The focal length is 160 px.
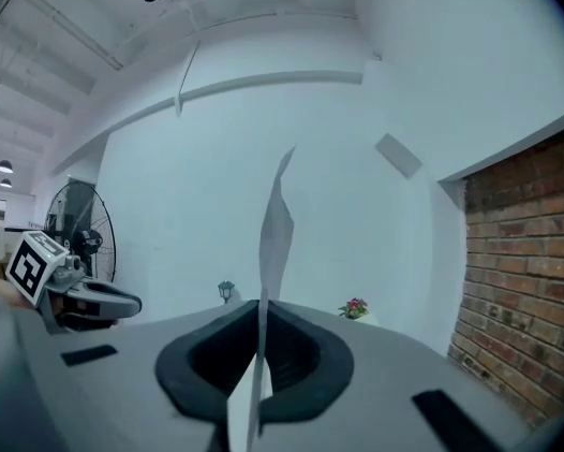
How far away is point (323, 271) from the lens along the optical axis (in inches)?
29.23

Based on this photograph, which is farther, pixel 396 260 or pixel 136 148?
pixel 136 148

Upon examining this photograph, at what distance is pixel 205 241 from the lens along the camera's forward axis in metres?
0.809

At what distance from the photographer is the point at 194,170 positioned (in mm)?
846

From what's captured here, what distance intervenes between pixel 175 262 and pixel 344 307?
93.7 cm

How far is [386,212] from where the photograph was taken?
2.411 feet

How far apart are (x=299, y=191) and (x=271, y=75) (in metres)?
0.777

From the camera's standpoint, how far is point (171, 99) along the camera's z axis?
0.848 metres

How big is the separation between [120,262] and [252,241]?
1101 mm

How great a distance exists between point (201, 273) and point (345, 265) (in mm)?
745

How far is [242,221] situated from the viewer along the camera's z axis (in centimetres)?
79.7

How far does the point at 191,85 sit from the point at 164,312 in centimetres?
159.9

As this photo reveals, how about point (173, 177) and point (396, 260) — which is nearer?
point (396, 260)

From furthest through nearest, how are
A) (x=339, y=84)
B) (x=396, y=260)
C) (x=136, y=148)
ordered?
(x=136, y=148)
(x=339, y=84)
(x=396, y=260)

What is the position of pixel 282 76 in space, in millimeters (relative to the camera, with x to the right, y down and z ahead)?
(30, -928, 799)

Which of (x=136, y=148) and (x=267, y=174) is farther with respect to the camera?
(x=136, y=148)

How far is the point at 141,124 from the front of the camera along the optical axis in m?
0.936

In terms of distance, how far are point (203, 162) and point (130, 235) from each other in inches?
30.47

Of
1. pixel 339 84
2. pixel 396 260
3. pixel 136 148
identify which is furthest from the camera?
pixel 136 148

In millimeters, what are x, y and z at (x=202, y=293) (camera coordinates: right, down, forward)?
(-433, 378, 788)

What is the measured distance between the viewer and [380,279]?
71.2 centimetres

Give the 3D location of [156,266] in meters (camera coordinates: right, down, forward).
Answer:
(-0.794, 0.266, 0.832)

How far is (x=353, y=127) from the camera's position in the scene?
778 millimetres
